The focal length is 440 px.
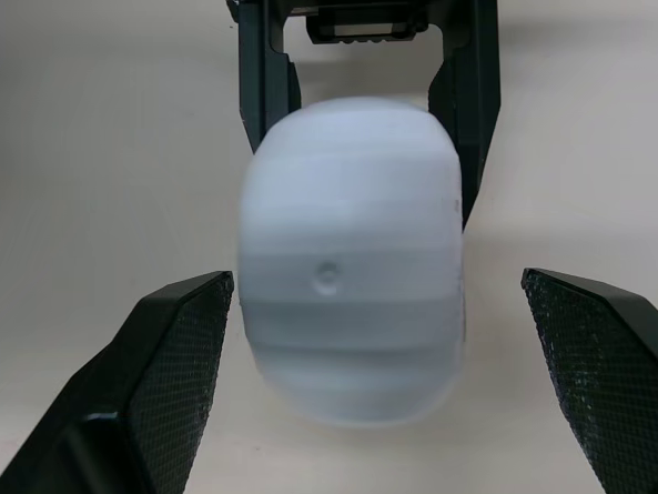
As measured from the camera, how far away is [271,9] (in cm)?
12.0

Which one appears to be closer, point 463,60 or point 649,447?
point 649,447

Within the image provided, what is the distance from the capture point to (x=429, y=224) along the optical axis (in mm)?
87

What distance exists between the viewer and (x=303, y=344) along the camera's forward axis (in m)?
0.091

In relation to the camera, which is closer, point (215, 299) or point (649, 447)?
point (649, 447)

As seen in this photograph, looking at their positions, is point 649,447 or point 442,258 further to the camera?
point 442,258

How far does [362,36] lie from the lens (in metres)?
0.142

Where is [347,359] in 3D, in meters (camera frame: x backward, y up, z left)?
(-0.089, -0.023, -0.004)

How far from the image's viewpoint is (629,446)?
0.212ft

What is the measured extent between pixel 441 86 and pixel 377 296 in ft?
0.221

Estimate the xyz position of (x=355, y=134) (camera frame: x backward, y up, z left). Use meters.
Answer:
(-0.092, 0.024, -0.006)

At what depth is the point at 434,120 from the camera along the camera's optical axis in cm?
9.9

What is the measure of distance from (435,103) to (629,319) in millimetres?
77

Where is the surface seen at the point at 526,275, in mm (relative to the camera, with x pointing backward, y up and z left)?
(-101, -7, -47)

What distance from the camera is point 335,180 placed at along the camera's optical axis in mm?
89

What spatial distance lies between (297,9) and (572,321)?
0.114m

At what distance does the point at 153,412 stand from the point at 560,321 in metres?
0.076

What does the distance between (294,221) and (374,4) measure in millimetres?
80

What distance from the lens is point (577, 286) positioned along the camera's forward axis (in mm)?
80

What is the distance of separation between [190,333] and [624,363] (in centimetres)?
7.1

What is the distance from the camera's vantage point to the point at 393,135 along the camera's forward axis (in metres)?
0.091
